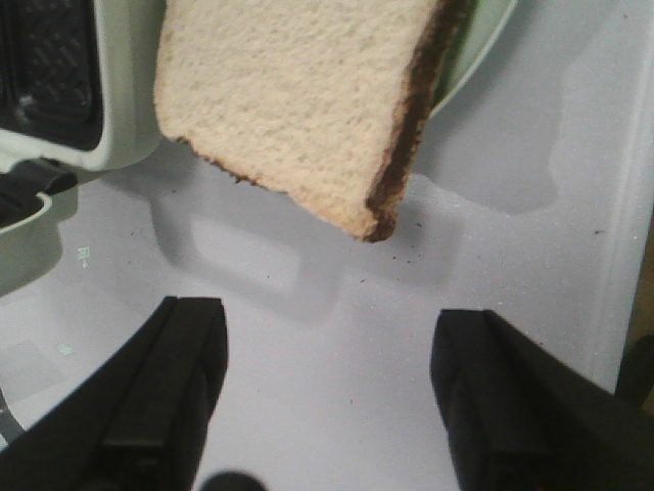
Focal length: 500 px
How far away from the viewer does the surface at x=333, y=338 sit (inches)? Approximately 10 inches
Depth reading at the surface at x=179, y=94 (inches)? Approximately 9 inches
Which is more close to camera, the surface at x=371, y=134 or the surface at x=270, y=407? The surface at x=371, y=134
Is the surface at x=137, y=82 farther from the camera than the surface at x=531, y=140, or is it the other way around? The surface at x=137, y=82
